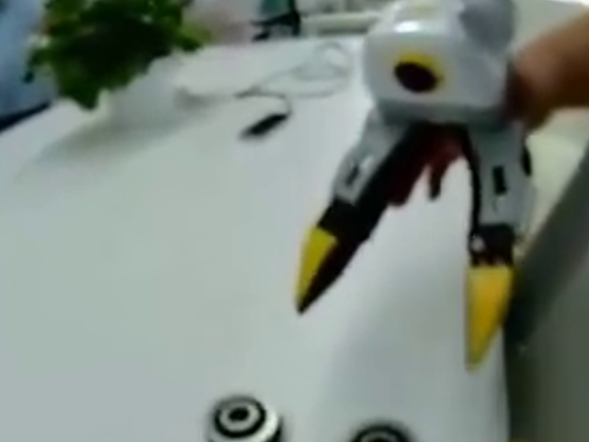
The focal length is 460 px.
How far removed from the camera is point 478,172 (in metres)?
0.23

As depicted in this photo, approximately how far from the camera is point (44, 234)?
49.5cm

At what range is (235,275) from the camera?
383 millimetres

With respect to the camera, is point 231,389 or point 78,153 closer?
point 231,389

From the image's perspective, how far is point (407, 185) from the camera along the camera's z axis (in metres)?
0.27

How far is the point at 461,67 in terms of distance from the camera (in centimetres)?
20.0

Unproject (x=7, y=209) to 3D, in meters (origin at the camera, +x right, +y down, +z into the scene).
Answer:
(-0.426, -0.024, 0.585)

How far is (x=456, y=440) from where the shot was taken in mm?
222

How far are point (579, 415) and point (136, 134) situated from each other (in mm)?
811

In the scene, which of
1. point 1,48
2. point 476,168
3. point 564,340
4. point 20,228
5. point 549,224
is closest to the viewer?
point 476,168

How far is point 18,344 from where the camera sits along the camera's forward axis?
1.055 feet

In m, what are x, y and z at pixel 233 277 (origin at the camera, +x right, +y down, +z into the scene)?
(-0.052, 0.048, 0.381)

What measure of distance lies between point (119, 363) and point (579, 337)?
12.60 inches

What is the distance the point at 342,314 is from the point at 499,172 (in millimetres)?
158

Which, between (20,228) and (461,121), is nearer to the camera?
(461,121)

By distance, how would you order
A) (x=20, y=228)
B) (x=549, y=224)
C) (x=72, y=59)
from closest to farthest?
(x=549, y=224), (x=20, y=228), (x=72, y=59)

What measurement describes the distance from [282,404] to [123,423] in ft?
0.33

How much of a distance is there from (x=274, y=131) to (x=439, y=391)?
53.7 centimetres

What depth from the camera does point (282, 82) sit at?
104.2 centimetres

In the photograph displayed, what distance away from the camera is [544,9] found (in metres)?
3.78

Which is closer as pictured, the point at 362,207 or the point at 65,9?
the point at 362,207

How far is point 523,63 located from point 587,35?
0.209 feet

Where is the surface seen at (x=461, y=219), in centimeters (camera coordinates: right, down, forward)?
(16.4, -0.2, 43.1)
